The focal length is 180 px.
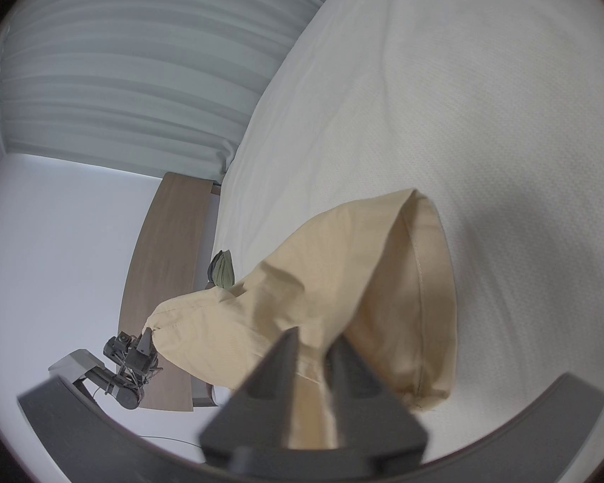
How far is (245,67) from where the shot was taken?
2.349ft

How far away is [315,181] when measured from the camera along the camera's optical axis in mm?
206

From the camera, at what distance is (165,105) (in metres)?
0.79

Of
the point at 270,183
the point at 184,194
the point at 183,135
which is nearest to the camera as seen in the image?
the point at 270,183

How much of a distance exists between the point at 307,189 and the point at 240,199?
445 millimetres

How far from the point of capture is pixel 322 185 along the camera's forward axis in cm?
19.2

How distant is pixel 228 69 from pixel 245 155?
55.8 centimetres

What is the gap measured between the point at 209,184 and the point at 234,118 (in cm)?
55.2

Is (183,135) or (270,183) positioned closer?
(270,183)

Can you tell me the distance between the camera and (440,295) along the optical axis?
7.5cm

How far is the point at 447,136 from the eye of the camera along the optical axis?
0.266 feet

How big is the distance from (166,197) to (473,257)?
4.884 feet

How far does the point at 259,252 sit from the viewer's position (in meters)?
0.34

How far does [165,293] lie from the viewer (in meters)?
0.85

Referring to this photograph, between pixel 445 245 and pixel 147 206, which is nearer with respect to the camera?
pixel 445 245

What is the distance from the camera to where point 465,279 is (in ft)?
0.23

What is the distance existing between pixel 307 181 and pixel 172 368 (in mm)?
1057

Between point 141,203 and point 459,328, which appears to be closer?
point 459,328

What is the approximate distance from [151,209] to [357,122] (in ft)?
4.46

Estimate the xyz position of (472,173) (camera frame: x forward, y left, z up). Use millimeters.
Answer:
(70, -89, 35)

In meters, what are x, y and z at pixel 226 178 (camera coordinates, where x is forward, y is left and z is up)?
(1.172, 0.521, 0.422)

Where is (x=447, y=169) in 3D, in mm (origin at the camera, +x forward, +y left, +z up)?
(82, -83, 40)

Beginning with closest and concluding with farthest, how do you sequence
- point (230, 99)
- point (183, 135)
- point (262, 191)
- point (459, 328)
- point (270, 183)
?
point (459, 328) < point (270, 183) < point (262, 191) < point (230, 99) < point (183, 135)
